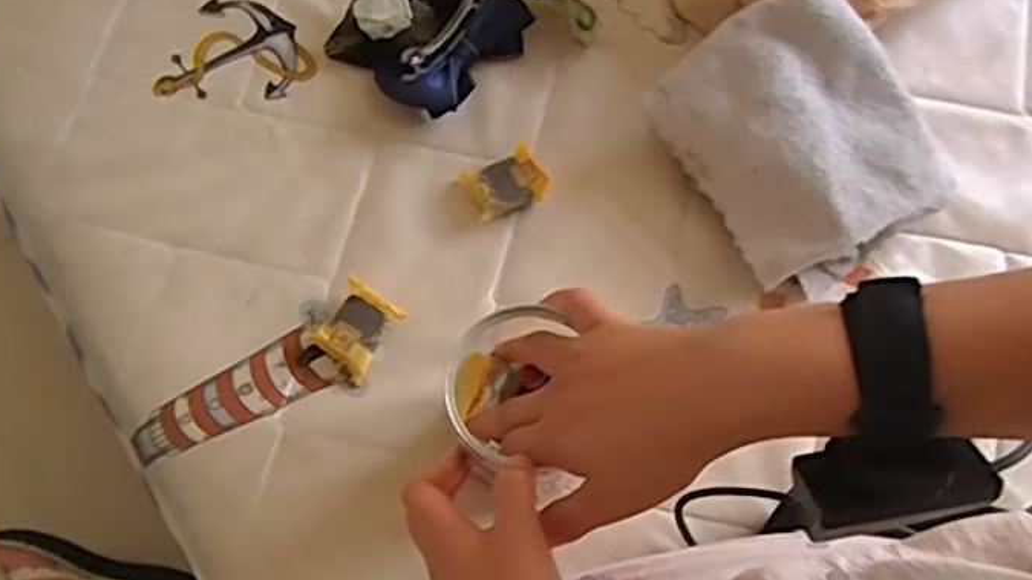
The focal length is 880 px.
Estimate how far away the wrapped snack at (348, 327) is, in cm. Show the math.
Edges: (384, 299), (332, 378)
True span ≈ 6.0 cm
Span in pixels = √((384 - 332)² + (378 - 299)²) = 95 px
Depth = focal length · true span / span in pixels = 880 · 6.0 / 95 = 55.6 cm
